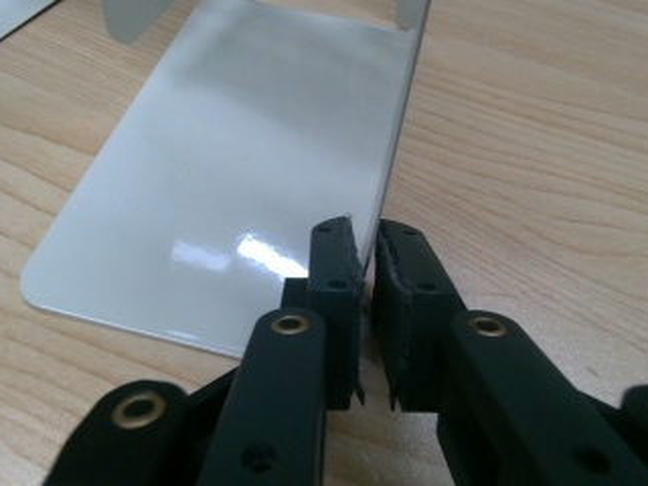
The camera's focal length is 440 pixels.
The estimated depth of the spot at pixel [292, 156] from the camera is 13.6 centimetres.
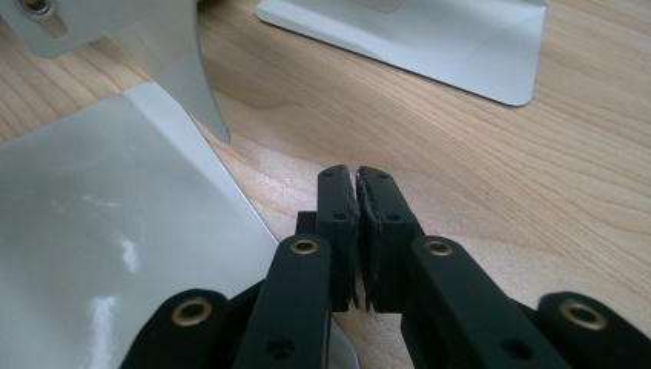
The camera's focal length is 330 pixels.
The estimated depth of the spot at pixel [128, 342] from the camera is 9.1 centimetres.
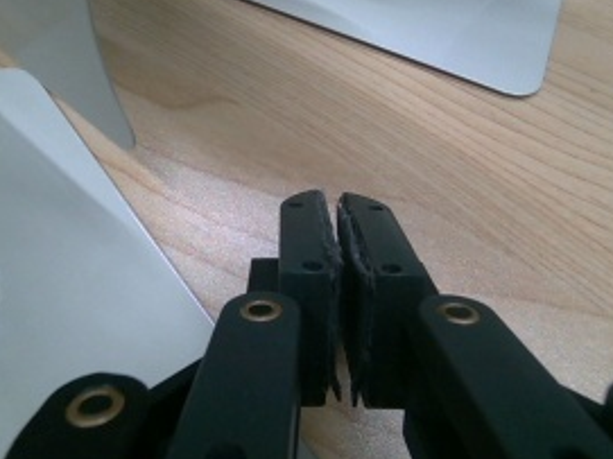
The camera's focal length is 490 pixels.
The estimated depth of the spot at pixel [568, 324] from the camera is 11.3 centimetres.
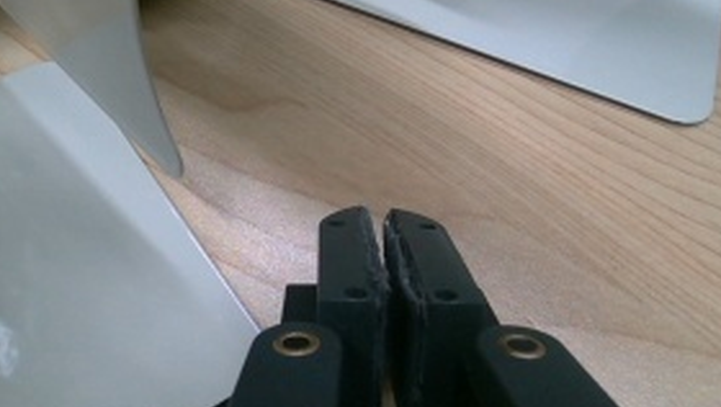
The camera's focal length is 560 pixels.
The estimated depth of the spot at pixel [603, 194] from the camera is 13.3 centimetres.
